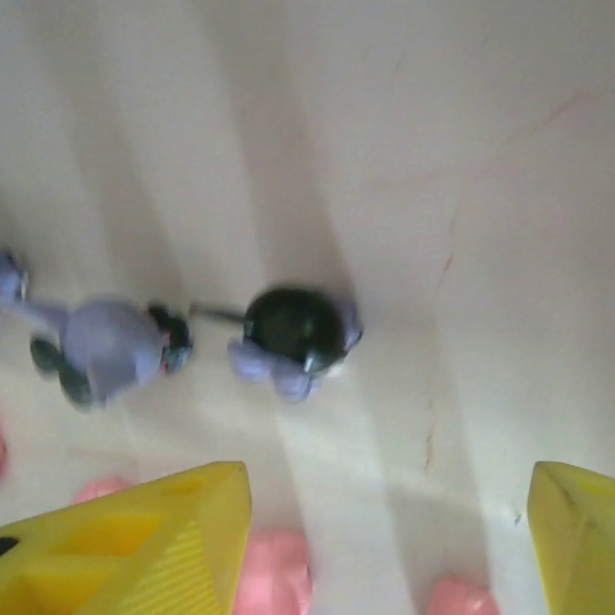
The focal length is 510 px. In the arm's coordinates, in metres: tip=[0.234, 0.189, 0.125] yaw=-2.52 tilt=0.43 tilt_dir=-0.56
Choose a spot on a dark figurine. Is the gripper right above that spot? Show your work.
Dark figurine: at (3, 276)
Where the gripper would land: (436, 373)
Offset right in the picture ≈ -0.192 m
Offset up in the picture ≈ 0.038 m
Picture right, in the arm's axes = (cos(yaw), sin(yaw)) = (cos(-2.52), sin(-2.52)) = (-0.813, -0.582)
Picture up, in the arm's axes = (-sin(yaw), cos(yaw)) = (0.582, -0.813)
Move = offset right × picture right + offset up × picture up = -0.192 × (-0.813, -0.582) + 0.038 × (0.582, -0.813) = (0.178, 0.081) m
Target = tip + move = (0.234, 0.189) + (0.178, 0.081) = (0.412, 0.270) m
Distance to move = √(0.178² + 0.081²) = 0.196 m
Lined up (within 0.02 m)? 0.196 ≥ 0.02, so no
